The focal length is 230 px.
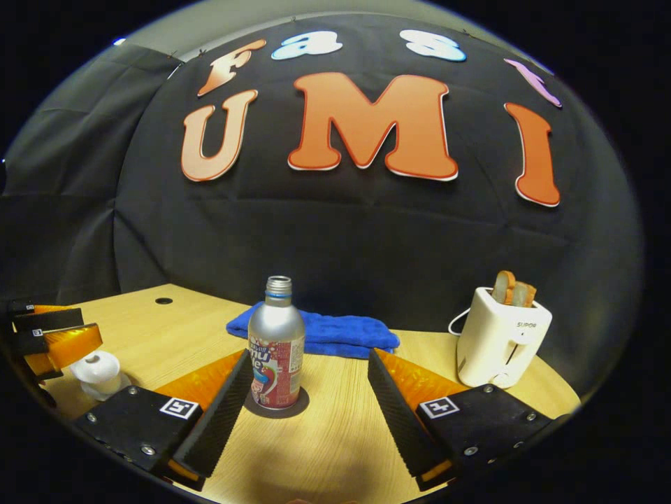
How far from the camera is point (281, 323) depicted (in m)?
0.190

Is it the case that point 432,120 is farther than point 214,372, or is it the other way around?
point 432,120

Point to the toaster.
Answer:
[502, 337]

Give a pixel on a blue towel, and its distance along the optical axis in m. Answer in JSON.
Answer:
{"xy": [335, 336], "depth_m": 0.392}

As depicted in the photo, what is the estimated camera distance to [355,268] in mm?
477

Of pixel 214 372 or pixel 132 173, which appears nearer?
pixel 214 372

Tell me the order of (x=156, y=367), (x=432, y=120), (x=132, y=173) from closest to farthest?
(x=156, y=367) → (x=432, y=120) → (x=132, y=173)

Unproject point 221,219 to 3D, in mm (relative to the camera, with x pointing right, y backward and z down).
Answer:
(-293, -520, -98)

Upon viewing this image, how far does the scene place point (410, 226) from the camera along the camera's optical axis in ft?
1.431

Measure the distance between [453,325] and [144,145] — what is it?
3.802ft

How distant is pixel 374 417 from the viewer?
8.08 inches

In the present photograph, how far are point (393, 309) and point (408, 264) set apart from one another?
0.121 m

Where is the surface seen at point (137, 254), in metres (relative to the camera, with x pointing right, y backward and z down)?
(-0.670, -0.543, 0.004)

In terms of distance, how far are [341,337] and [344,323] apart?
0.067 meters

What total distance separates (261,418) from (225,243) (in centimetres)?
47.3

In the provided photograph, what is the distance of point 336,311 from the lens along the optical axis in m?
0.508

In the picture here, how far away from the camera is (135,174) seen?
0.508 metres

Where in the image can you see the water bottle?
(276, 346)

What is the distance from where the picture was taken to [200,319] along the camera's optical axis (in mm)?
414

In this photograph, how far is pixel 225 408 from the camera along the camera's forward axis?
0.242 ft
